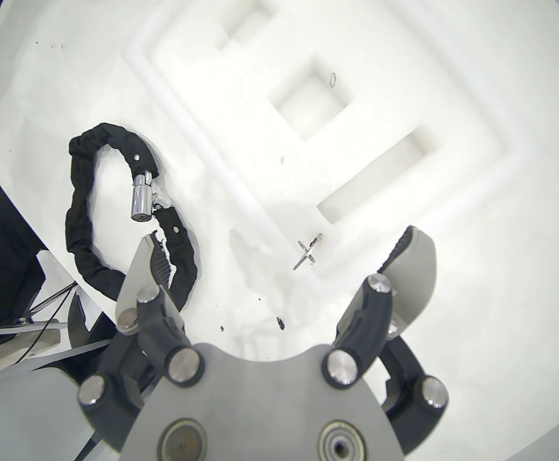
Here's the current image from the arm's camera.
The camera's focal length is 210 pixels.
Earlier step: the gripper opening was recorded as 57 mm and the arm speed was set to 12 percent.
[request] In three-dimensional space, how far apart are point (x=274, y=290) and the white foam tray near (x=393, y=64)? Tell me briefly.
[reply] Somewhere around 23.1 centimetres.
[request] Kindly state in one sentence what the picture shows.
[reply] The picture shows an open robotic gripper above a white surface holding a black fabric-covered loop with a metal cylinder, a small metallic object and a white recessed tray.
[request] How far away from the viewer does point (x=55, y=335) sit? Answer in a sentence.
[reply] It's about 69.5 centimetres away.
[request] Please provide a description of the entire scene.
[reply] A two-fingered gripper with grey and black parts extends over a white surface, on which a black fabric-covered loop with a silver metal cylinder lies to the left. A white tray-like form with rectangular recesses occupies the upper part of the view, and a small metallic object rests near its lower corner. Several small dark fragments are scattered on the surface.
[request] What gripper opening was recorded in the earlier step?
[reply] 57 mm
[request] Depth reading at the white foam tray near (x=393, y=64)? Tell me briefly.
[reply] Roughly 15.0 centimetres.
